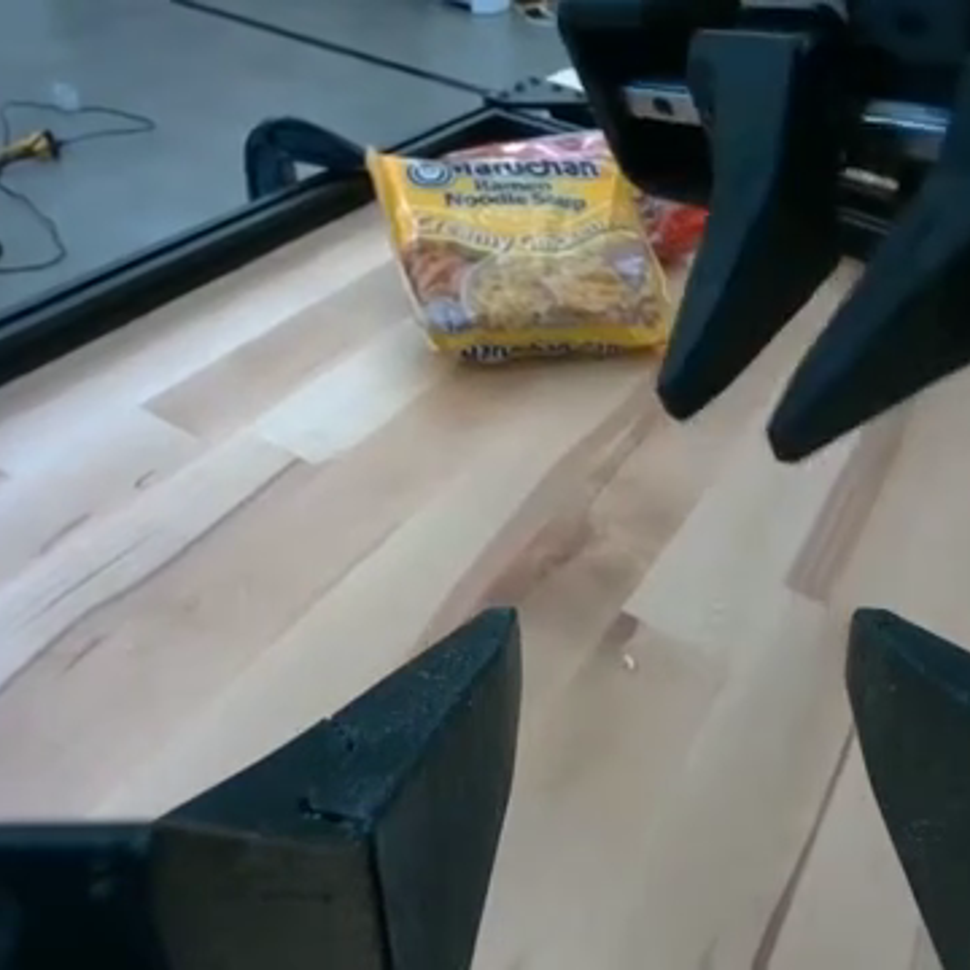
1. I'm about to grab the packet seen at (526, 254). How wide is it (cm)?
It's about 12.3 cm across.
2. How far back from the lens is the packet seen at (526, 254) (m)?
Somewhere near 0.402 m.
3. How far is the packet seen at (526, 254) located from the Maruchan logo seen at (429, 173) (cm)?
approx 6.3 cm
